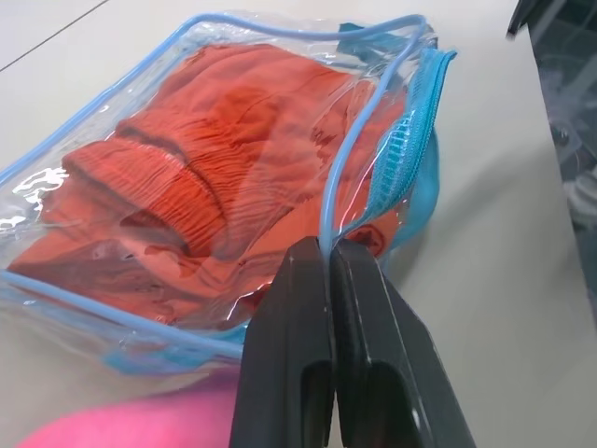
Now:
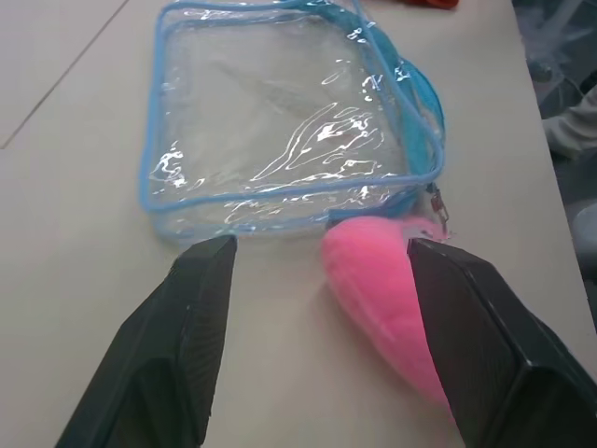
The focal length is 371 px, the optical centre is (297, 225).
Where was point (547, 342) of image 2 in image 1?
on the gripper
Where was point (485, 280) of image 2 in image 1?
on the gripper
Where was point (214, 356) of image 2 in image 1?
on the gripper
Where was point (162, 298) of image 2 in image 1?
on the gripper
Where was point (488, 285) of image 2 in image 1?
on the gripper
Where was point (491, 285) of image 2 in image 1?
on the gripper
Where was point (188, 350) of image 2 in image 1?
on the gripper
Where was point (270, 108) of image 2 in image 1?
hidden
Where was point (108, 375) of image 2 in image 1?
on the gripper
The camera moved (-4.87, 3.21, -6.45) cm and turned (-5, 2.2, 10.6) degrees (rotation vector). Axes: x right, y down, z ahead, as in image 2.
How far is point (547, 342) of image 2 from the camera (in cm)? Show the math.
In image 1: it moves with the camera, so can't triangulate
Estimated depth ≈ 5.9 cm
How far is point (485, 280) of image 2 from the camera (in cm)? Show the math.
In image 1: it moves with the camera, so can't triangulate
Estimated depth ≈ 7.1 cm
